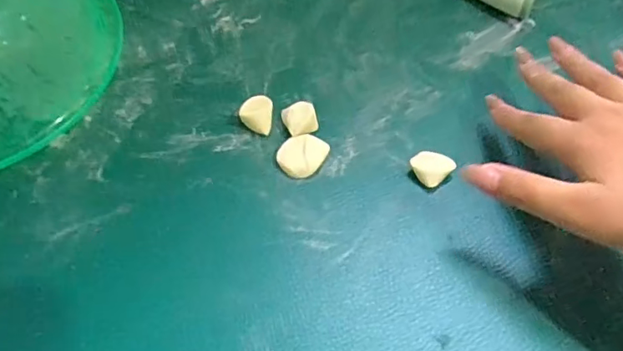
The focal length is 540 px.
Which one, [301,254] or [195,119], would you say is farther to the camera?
[195,119]

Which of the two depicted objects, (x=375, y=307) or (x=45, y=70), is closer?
(x=375, y=307)

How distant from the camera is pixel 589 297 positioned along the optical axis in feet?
1.047

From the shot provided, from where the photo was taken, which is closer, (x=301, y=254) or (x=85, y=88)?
(x=301, y=254)

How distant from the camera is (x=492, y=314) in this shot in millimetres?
316

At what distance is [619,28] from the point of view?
16.55 inches

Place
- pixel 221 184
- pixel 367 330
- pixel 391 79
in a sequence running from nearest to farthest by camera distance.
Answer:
pixel 367 330 < pixel 221 184 < pixel 391 79

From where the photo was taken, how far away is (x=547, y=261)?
1.087ft

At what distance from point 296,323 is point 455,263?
0.104 meters

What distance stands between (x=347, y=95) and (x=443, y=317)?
0.564 feet

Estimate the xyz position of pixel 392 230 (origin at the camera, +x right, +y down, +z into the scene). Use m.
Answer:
(0.051, 0.035, 0.342)

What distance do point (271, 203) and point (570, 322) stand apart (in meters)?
0.193

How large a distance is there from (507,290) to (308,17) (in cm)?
26.0

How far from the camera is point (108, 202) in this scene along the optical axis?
1.168ft

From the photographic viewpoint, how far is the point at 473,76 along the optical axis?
0.402m

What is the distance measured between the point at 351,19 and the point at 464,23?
0.090 m

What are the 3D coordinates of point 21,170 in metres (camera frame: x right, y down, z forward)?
(-0.199, -0.003, 0.369)

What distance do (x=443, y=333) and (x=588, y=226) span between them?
102mm

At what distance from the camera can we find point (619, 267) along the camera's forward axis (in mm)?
323

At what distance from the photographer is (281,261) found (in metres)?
0.334

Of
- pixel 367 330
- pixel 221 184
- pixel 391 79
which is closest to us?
pixel 367 330

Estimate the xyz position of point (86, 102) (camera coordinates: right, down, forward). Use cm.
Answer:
(-16.5, -5.4, 39.5)

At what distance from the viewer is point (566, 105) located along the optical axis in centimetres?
31.3
